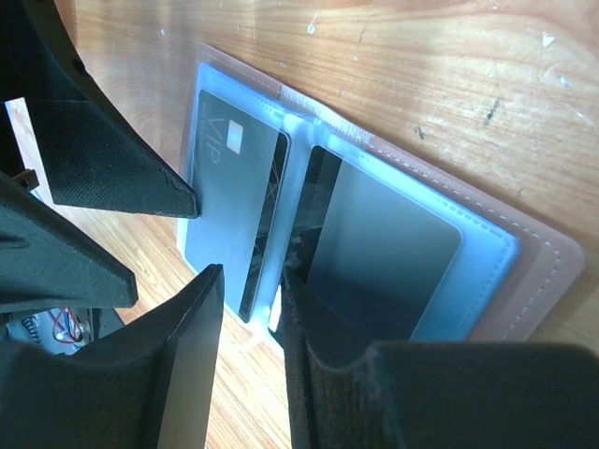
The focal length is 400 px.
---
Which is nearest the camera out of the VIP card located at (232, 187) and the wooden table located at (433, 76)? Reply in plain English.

The wooden table sits closer.

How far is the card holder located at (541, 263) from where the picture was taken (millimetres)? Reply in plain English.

It's roughly 96 mm from the lens.

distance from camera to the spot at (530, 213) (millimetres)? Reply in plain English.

97 mm from the camera.

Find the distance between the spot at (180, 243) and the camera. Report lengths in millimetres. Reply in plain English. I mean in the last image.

The depth is 207 mm.

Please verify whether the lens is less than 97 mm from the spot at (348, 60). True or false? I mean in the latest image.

False

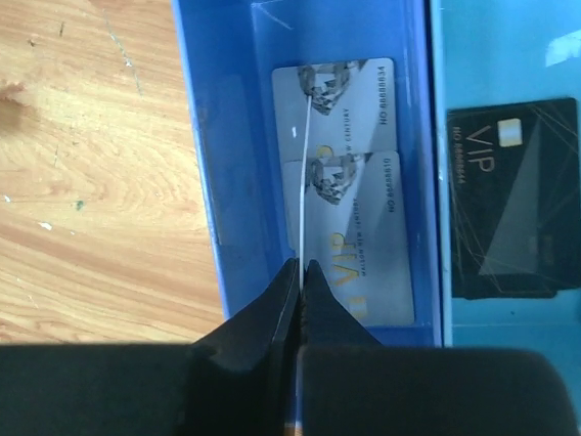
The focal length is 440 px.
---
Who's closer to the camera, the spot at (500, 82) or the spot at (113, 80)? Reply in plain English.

The spot at (500, 82) is in front.

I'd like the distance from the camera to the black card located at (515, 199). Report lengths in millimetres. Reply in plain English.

Looks like 187 mm.

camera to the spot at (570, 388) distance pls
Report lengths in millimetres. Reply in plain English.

157 mm or so.

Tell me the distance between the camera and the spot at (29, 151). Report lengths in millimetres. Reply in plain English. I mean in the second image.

Maybe 239 mm.

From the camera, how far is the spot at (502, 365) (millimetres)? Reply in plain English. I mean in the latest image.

The camera is 31 mm from the spot at (502, 365).

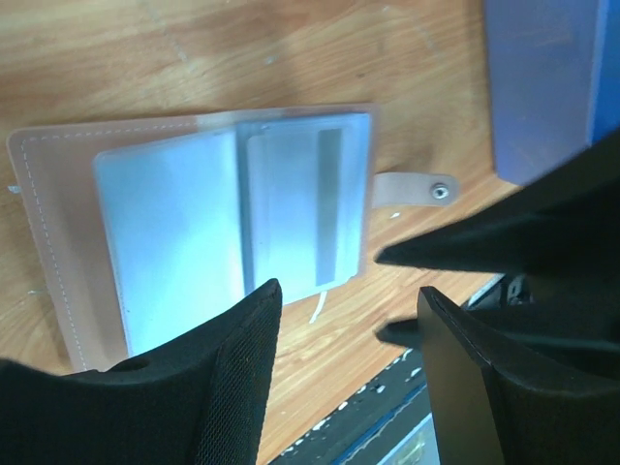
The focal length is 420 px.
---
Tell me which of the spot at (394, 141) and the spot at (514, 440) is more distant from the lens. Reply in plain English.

The spot at (394, 141) is more distant.

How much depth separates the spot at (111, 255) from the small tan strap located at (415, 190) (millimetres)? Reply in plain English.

85 mm behind.

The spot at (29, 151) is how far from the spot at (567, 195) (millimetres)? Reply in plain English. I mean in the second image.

It comes to 265 mm.

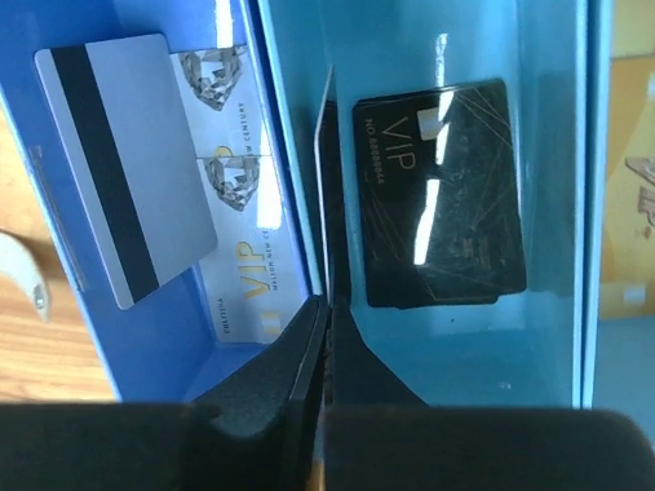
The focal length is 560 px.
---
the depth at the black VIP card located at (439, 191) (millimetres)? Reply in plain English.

The camera is 205 mm from the black VIP card located at (439, 191).

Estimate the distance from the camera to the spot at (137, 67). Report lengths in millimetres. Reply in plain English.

Roughly 191 mm from the viewpoint.

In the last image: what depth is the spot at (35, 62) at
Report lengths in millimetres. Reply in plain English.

161 mm.

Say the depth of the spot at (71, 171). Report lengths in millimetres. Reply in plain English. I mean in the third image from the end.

Around 236 mm.

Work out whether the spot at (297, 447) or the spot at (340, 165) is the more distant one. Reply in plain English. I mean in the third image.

It would be the spot at (297, 447).

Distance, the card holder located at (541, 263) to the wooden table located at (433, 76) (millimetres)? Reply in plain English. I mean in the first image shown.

Close to 52 mm.

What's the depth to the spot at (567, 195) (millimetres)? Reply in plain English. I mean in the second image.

Roughly 182 mm from the viewpoint.

